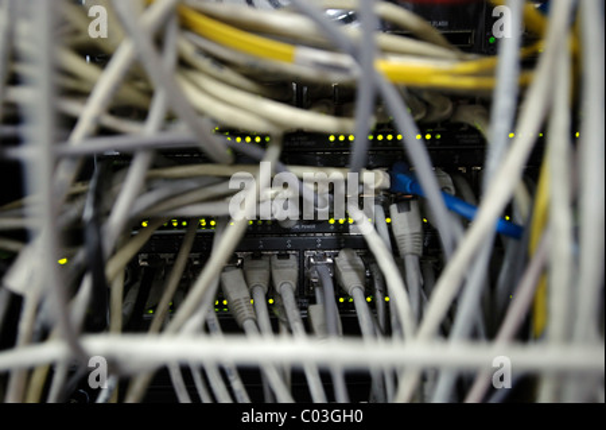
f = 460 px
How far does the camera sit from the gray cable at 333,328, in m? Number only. 0.227
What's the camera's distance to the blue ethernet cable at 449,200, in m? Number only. 0.217
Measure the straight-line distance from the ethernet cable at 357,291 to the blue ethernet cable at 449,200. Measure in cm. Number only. 6.7
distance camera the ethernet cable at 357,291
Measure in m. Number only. 0.241
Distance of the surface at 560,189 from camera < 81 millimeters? no
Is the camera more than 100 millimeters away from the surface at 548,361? yes
